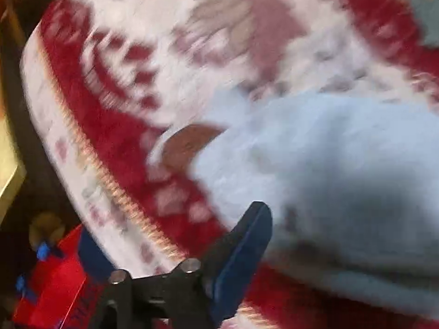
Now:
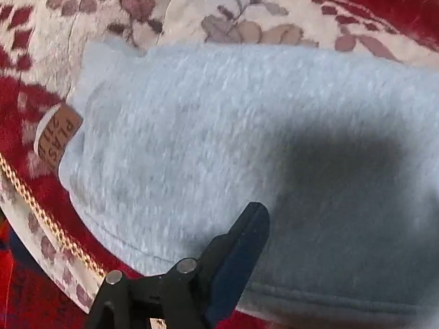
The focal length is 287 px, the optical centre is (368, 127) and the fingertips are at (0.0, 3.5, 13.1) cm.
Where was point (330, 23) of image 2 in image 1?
[426, 101]
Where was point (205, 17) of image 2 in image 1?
[323, 86]
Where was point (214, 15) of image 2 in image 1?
[331, 85]
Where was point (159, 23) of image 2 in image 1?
[286, 87]
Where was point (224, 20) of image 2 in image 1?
[340, 90]
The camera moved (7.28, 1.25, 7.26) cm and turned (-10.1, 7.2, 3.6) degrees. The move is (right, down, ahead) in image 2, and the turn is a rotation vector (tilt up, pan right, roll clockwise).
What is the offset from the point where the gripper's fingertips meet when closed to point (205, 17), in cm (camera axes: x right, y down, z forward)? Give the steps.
In image 1: (323, 86)
Lens distortion: too large to triangulate
Depth by eye ≈ 25.6 cm
Right of the camera ≈ -17.6 cm
Down from the camera ≈ -11.8 cm
From the fingertips = (right, down, depth) - fingertips = (-17.6, -11.8, 25.6) - (0.0, 3.5, 13.1) = (-17.6, -15.3, 12.5) cm
Between the fingers? no
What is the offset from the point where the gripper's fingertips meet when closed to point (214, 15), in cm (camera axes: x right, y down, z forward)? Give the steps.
In image 1: (331, 85)
Lens distortion: too large to triangulate
Depth by eye ≈ 26.4 cm
Right of the camera ≈ -16.8 cm
Down from the camera ≈ -12.2 cm
From the fingertips = (right, down, depth) - fingertips = (-16.8, -12.2, 26.4) - (0.0, 3.5, 13.1) = (-16.8, -15.7, 13.3) cm
Between the fingers? no
